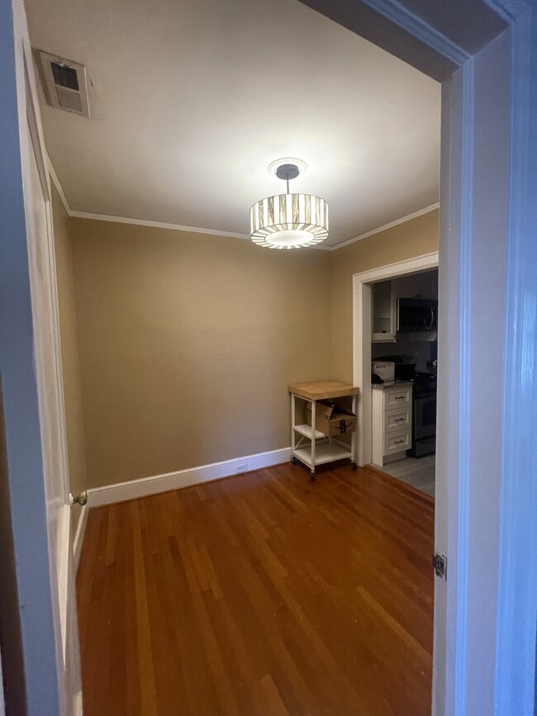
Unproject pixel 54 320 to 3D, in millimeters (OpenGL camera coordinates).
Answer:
(-1072, 190, -1441)

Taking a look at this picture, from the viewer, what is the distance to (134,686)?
1178 millimetres

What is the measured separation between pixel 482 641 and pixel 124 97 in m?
2.09

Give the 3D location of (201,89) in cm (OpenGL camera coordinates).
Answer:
(-27, 108, -116)

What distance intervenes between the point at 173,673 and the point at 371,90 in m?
2.58

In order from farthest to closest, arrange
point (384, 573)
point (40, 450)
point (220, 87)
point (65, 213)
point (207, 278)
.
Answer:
point (207, 278) > point (65, 213) > point (384, 573) > point (220, 87) > point (40, 450)

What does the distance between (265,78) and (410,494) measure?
3003mm

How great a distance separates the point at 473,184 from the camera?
58 cm

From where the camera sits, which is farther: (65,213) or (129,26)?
(65,213)

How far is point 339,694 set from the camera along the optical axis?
1138mm

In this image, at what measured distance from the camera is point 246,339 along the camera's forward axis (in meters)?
2.95

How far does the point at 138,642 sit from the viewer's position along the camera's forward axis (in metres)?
1.35

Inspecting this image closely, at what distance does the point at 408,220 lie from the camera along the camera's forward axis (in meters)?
2.47

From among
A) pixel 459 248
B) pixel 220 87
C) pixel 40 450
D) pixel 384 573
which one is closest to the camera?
pixel 40 450

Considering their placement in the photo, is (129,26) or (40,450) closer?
(40,450)

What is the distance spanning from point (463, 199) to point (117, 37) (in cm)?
124

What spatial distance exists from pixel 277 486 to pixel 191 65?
2857mm

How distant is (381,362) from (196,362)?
6.85ft

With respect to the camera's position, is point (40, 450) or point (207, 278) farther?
point (207, 278)

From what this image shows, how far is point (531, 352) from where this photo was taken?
1.85 feet

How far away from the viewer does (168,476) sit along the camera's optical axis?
2.66 metres

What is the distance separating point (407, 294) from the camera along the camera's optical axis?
3.60 m

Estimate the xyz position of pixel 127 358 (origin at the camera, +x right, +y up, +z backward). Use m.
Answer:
(-1.22, -0.01, -2.49)
